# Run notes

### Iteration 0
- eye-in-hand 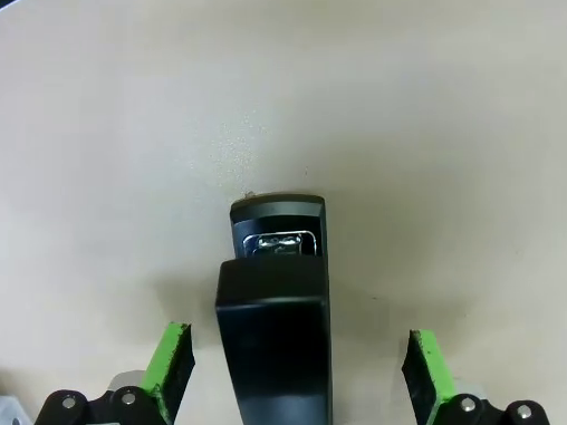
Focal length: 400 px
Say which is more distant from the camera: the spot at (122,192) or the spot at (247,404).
spot at (122,192)

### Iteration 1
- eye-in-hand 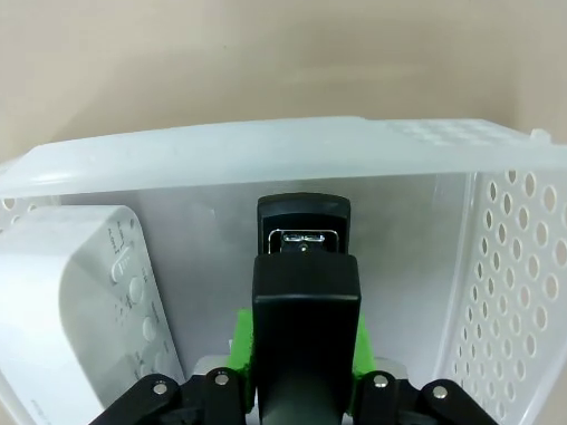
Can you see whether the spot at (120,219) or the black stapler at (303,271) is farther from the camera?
spot at (120,219)
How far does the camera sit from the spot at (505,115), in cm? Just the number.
14.5

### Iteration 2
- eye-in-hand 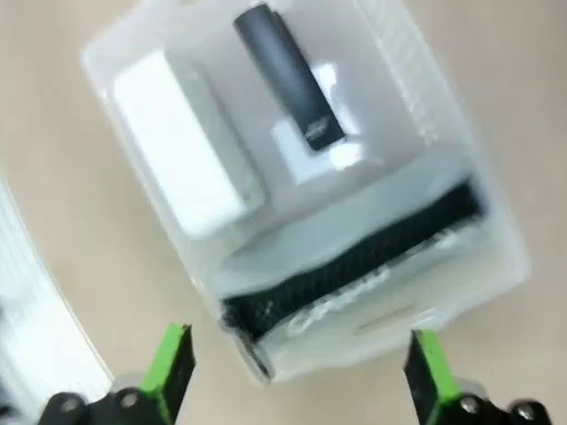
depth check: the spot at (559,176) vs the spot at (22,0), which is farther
spot at (22,0)
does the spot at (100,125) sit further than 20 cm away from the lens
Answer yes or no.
Yes.
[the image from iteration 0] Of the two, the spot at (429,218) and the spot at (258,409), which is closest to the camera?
spot at (258,409)

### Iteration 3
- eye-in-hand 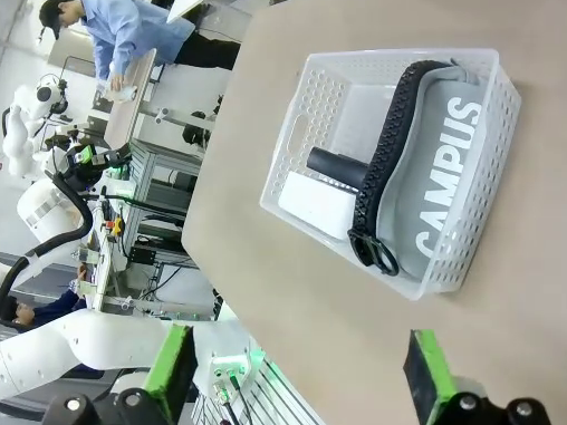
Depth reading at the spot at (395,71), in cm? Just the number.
42.3
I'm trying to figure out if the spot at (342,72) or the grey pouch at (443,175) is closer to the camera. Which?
grey pouch at (443,175)
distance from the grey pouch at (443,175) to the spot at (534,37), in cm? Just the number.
17.4
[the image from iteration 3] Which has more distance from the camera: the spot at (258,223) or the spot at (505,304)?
spot at (258,223)
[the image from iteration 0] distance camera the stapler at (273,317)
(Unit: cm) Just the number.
9.7

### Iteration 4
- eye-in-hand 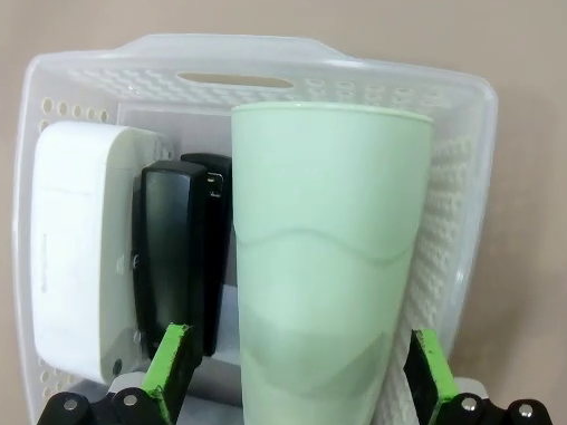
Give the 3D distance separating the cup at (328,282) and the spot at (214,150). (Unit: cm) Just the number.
12.1
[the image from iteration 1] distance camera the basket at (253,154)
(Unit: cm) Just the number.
8.2

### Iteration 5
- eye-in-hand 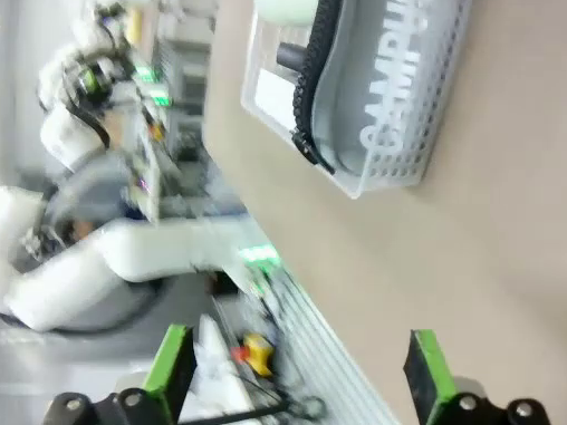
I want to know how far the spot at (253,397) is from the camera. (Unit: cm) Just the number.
97.9
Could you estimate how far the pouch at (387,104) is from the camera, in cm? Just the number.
29.1
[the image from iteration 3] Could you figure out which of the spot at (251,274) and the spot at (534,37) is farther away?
spot at (251,274)
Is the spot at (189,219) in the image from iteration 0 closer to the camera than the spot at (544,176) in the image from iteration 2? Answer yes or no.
Yes.
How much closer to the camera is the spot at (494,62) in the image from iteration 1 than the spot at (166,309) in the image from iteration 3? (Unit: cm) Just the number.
217.6
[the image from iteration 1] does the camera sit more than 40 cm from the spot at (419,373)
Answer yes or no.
No.
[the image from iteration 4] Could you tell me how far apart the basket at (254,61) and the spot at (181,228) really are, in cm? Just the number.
8.1
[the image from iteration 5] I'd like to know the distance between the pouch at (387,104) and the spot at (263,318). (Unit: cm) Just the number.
82.4
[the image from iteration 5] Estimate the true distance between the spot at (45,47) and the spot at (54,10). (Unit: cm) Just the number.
47.2
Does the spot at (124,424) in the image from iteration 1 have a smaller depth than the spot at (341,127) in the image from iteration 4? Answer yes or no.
Yes.
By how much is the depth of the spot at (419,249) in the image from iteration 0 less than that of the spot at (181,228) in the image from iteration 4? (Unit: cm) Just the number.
3.4
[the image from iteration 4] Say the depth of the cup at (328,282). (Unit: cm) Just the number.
14.3
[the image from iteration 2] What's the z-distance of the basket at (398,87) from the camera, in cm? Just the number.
29.8
